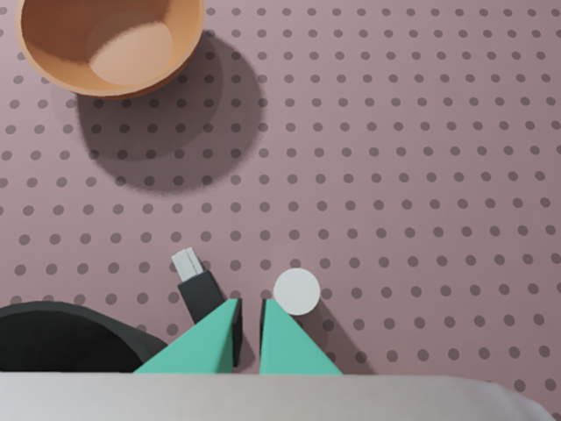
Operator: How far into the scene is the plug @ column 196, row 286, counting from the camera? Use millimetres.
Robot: 205
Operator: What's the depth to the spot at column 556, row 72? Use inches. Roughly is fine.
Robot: 10
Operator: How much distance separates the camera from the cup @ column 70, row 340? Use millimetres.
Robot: 176
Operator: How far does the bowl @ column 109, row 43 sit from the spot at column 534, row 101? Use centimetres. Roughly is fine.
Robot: 27
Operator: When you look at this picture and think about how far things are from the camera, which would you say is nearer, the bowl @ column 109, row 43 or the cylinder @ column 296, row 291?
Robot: cylinder
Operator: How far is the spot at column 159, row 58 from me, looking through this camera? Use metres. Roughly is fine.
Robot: 0.25
